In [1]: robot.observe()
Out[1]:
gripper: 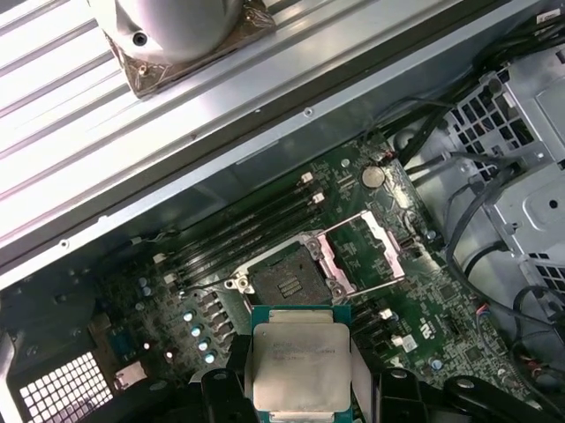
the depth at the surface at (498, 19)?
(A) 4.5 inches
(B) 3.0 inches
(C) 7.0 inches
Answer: (C)
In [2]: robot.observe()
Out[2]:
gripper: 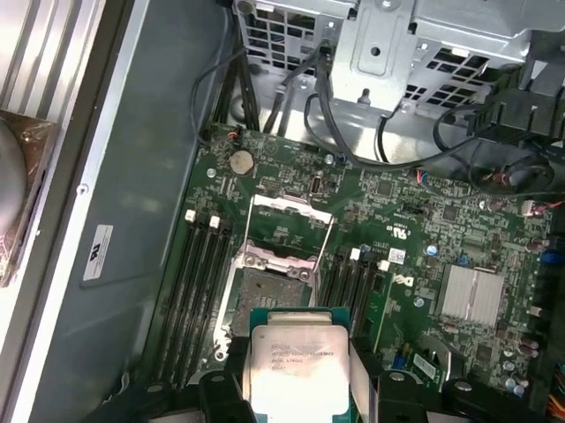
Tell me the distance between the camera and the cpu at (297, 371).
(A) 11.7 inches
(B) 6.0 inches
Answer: (B)
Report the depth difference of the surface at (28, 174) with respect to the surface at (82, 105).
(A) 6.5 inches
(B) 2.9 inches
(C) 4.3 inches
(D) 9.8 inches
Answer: (A)
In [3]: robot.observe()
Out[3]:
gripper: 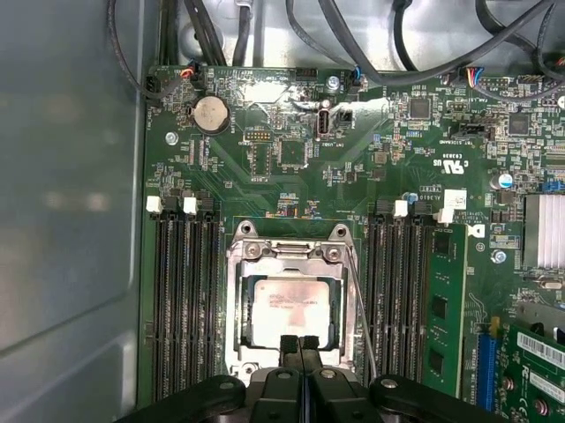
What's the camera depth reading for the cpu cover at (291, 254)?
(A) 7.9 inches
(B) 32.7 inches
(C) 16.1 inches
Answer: (A)
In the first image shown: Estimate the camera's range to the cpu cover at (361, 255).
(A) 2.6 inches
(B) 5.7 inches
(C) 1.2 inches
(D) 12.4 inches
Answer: (D)
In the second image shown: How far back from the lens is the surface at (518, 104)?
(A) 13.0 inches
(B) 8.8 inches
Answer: (B)
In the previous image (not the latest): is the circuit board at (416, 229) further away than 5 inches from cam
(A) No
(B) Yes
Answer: (B)
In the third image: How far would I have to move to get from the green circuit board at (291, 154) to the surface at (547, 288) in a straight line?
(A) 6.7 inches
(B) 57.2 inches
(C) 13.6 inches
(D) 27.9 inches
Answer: (A)
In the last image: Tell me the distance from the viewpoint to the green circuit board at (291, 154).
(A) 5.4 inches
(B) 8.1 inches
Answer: (B)
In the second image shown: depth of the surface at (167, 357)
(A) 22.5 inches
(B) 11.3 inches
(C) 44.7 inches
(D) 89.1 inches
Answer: (B)
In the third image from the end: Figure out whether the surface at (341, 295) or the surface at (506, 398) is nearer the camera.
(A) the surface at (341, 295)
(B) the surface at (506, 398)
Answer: (B)
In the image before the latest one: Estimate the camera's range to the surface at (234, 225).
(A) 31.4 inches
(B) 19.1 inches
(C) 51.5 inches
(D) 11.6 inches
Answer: (D)
